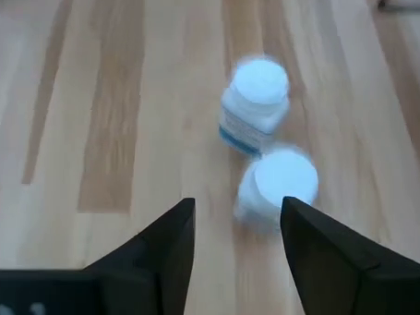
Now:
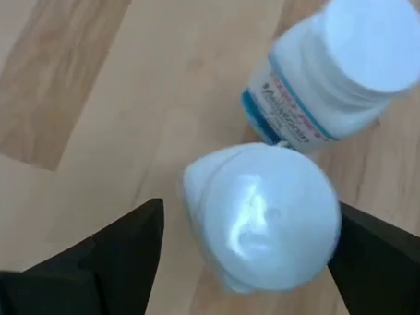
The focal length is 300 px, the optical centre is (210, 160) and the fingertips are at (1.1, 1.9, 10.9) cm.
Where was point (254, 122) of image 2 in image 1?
[231, 143]
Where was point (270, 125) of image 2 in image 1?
[239, 141]
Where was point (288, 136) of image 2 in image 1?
[251, 143]
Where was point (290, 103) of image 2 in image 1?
[241, 125]
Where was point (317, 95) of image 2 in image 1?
[251, 116]
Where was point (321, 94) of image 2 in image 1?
[252, 114]
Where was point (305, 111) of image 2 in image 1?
[249, 126]
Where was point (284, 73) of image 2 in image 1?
[231, 111]
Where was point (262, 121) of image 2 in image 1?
[234, 141]
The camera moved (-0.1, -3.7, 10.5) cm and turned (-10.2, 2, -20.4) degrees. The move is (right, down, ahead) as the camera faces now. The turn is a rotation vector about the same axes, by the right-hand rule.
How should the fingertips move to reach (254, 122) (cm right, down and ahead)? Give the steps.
In image 1: (231, 143)
Lens distortion: small
With the camera's turn undone = (231, 143) rotated by (10.2, -2, 20.4) degrees = (235, 96)
Disparity in y = 96 − 122 = -26 px
Pixels from centre = 96 − 160 = -64 px
Depth = (focal length × move down − pixels from centre × move ahead) ÷ disparity = (300 × (-3.7) − (-64) × 10.5) ÷ (-26) = (-1110 − (-672)) ÷ (-26) = -438 ÷ (-26) = 16.8 cm
Right of the camera = (x − centre x) × depth ÷ focal length = (254 − 210) × 16.8 ÷ 300 = 2.5 cm
Down from the camera = (y − centre y) × depth ÷ focal length = (122 − 160) × 16.8 ÷ 300 = -2.1 cm
From the fingertips = (right, down, depth) − fingertips = (2.5, -2.1, 16.8) − (1.1, 1.9, 10.9) = (1.4, -4.0, 5.9) cm
If I closed now, would that point be between the fingertips? no
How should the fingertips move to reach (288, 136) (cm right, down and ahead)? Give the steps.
In image 1: (251, 143)
Lens distortion: small
With the camera's turn undone = (251, 143) rotated by (10.2, -2, 20.4) degrees = (254, 104)
Disparity in x = 254 − 288 = -34 px
Pixels from centre = 254 − 210 = 44 px
Depth = (focal length × move right − pixels from centre × move ahead) ÷ disparity = (300 × (-0.1) − 44 × 10.5) ÷ (-34) = (-30 − 462) ÷ (-34) = -492 ÷ (-34) = 14.5 cm
Right of the camera = (x − centre x) × depth ÷ focal length = (288 − 210) × 14.5 ÷ 300 = 3.8 cm
Down from the camera = (y − centre y) × depth ÷ focal length = (136 − 160) × 14.5 ÷ 300 = -1.2 cm
From the fingertips = (right, down, depth) − fingertips = (3.8, -1.2, 14.5) − (1.1, 1.9, 10.9) = (2.7, -3.1, 3.6) cm
If I closed now, would that point be between the fingertips? no
